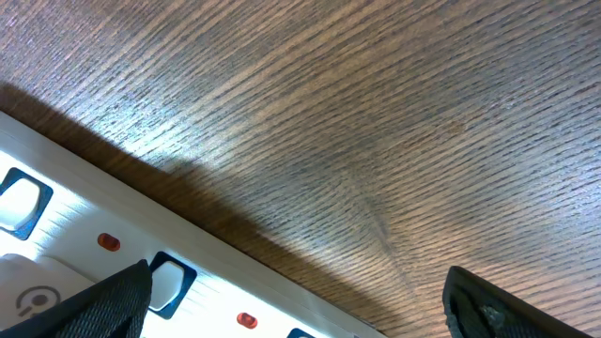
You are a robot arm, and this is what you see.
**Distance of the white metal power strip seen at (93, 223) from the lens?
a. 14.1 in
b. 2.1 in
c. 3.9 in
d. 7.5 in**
c

